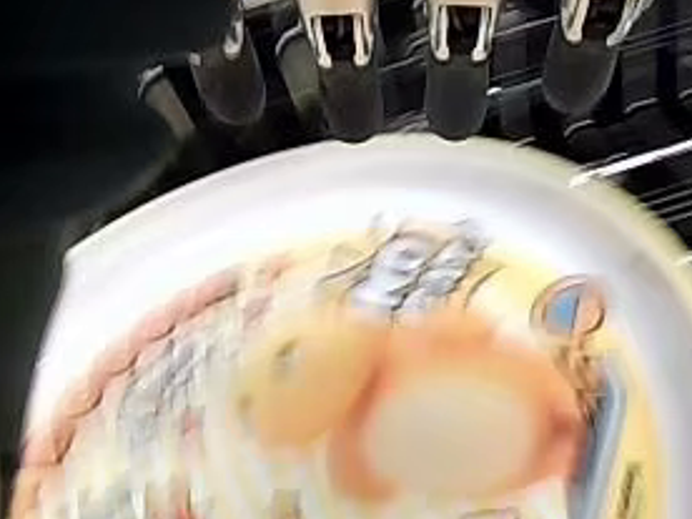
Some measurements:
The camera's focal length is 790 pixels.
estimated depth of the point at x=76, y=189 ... 6 cm
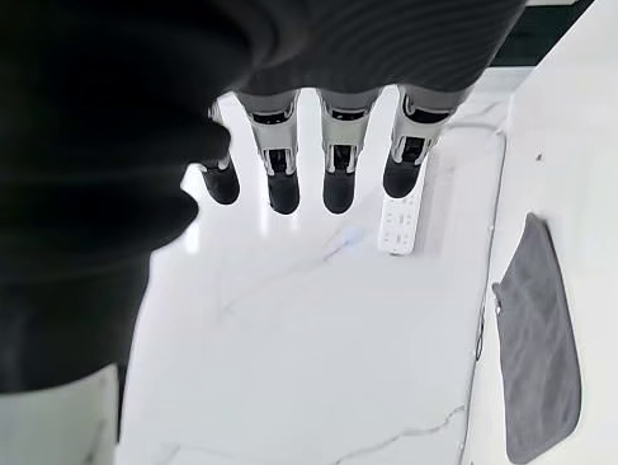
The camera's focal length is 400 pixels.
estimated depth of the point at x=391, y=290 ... 85 cm
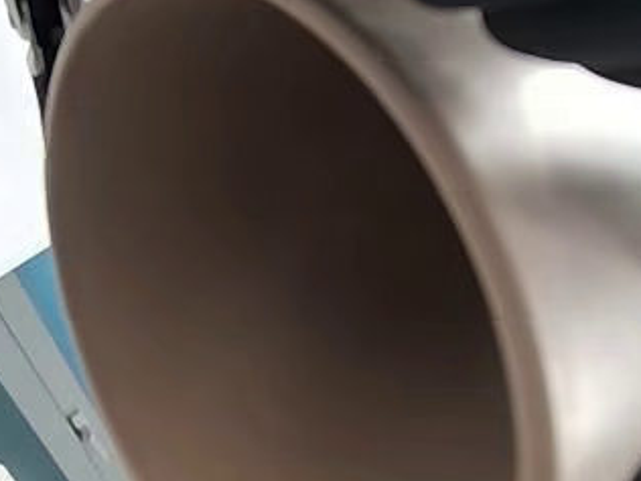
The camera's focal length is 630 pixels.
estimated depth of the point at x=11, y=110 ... 77 cm
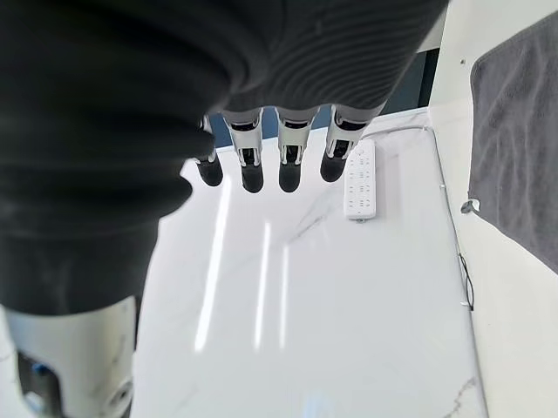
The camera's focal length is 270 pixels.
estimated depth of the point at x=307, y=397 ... 57 cm
